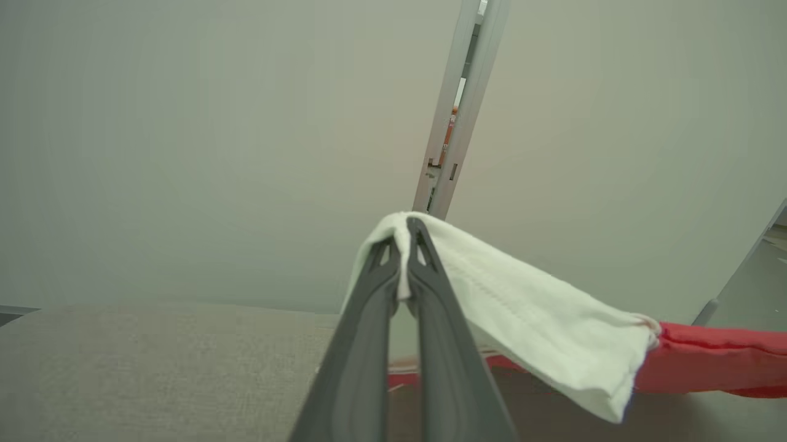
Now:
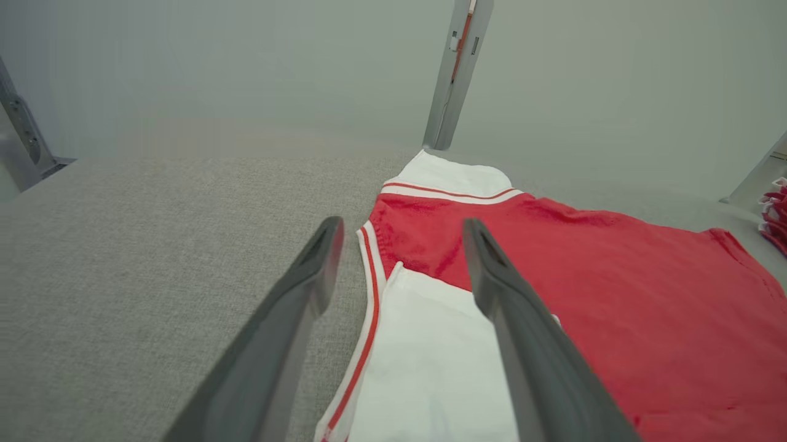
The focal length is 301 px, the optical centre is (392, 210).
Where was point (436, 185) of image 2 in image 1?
out of view
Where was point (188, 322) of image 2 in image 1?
out of view
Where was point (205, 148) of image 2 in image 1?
[70, 418]
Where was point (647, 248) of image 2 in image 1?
out of view
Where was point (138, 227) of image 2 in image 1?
out of view
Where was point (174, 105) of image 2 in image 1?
[97, 237]
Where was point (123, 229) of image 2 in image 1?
out of view
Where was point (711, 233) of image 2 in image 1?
out of view
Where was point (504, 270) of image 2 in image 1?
on the gripper
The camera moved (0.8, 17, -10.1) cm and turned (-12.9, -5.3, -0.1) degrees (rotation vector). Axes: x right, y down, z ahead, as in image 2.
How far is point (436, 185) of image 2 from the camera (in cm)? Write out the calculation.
In image 1: out of view, so can't triangulate
Estimated depth ≈ 33.5 cm
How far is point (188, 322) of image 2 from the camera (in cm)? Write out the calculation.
In image 1: out of view, so can't triangulate
Estimated depth ≈ 17.9 cm
